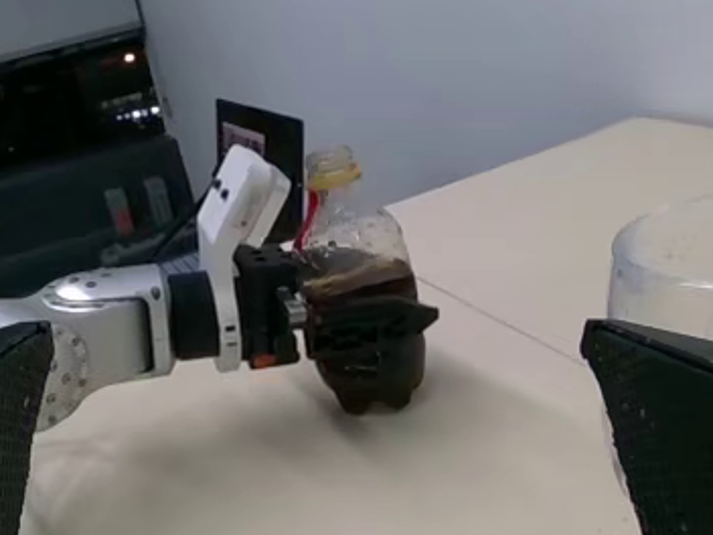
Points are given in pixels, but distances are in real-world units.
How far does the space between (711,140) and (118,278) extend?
0.64 m

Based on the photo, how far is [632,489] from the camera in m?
0.10

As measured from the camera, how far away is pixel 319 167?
1.457 ft

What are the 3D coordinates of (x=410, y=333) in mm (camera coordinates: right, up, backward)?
(27, -34, -438)

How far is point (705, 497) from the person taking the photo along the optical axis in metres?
0.09

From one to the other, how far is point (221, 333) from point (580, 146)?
0.58 metres

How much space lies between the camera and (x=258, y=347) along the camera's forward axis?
0.42 m

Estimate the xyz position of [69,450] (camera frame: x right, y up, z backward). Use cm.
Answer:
(-16.8, -10.8, -45.9)

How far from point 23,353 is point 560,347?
0.45m

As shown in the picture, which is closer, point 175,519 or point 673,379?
point 673,379

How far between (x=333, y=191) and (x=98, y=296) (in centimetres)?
13.8

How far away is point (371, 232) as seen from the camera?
438 millimetres

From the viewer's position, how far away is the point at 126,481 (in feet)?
1.40

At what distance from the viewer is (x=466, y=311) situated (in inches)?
22.53

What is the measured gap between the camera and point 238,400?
0.50m

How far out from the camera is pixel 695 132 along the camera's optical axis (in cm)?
86.4

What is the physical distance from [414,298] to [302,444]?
0.326 ft

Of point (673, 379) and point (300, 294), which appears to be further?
point (300, 294)

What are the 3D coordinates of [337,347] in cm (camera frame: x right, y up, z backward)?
(-1.1, -4.1, -43.2)

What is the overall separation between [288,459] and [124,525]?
92 millimetres
